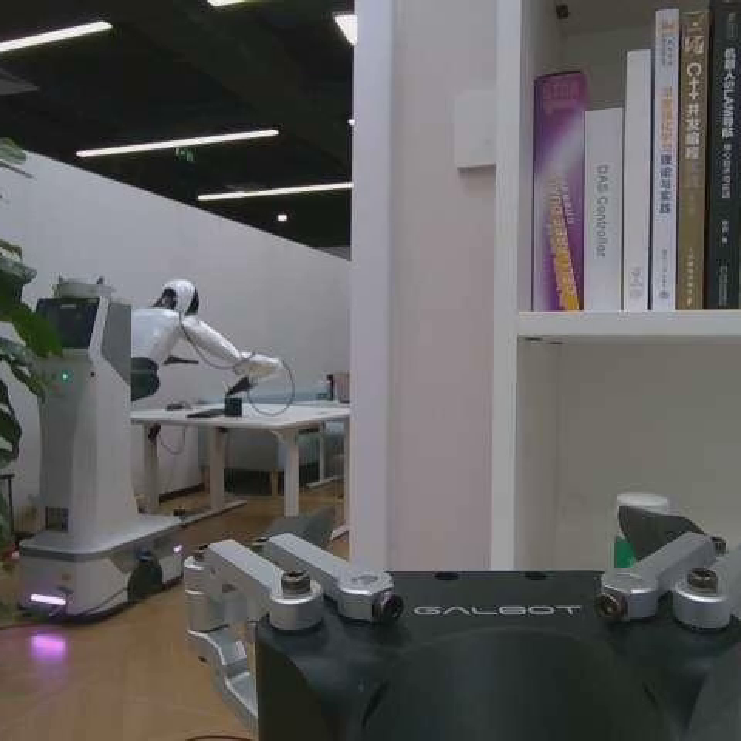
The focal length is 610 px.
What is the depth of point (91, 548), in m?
2.276
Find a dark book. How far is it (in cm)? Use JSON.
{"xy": [738, 70], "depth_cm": 45.3}
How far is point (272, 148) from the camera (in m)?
6.653
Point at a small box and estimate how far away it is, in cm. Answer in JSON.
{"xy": [559, 96], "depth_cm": 49.8}
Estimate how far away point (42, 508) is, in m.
2.316
